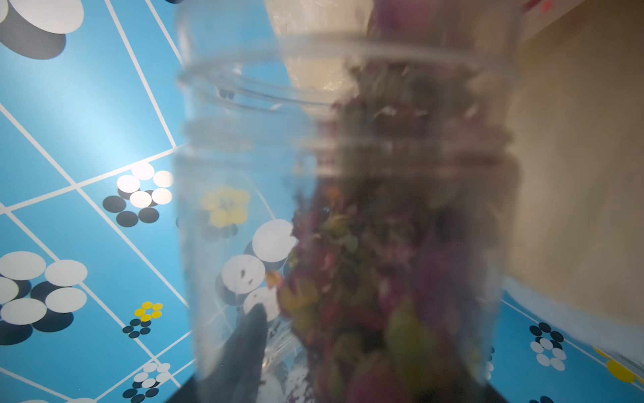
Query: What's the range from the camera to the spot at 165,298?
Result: ~41.5 cm
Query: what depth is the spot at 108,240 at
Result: ~34.2 cm
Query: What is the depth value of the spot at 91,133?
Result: ~29.2 cm
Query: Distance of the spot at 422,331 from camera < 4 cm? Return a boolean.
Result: false
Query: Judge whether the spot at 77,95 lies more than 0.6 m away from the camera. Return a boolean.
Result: false
